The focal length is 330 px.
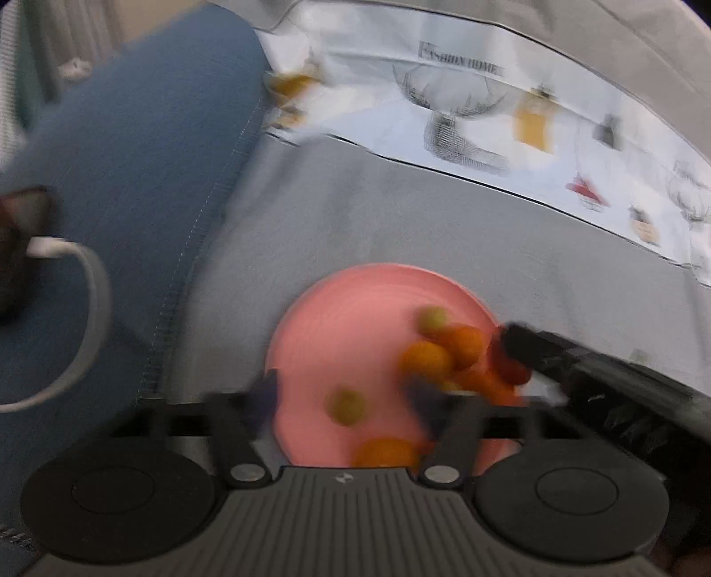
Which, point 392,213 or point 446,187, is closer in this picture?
point 392,213

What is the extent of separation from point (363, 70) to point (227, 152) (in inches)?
10.95

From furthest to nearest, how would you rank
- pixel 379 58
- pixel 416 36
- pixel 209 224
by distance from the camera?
pixel 379 58, pixel 416 36, pixel 209 224

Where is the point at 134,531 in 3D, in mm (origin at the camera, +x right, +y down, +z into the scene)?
(-36, 39, 36)

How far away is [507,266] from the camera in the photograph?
33.1 centimetres

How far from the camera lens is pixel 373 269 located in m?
0.280

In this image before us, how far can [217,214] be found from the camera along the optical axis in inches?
12.00

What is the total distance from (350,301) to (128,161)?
0.205 meters

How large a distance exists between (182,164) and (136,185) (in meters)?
0.057

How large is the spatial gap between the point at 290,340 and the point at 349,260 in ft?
0.326

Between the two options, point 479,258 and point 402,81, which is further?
point 402,81

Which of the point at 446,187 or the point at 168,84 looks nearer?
the point at 168,84

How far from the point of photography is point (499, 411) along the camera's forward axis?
8.7cm

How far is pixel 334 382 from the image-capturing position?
24.8 cm

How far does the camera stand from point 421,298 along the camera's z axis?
0.286m

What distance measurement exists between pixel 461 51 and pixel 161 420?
1.789ft

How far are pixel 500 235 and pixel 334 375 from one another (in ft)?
0.824

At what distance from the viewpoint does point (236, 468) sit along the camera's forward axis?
6.1cm

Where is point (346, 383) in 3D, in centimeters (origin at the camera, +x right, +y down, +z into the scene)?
(-0.1, 6.7, 25.0)

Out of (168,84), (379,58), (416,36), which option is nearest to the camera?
(168,84)

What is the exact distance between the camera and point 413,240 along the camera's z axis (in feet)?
1.084

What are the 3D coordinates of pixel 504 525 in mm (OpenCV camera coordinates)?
(27, 39, 42)

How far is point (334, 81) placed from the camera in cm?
43.4
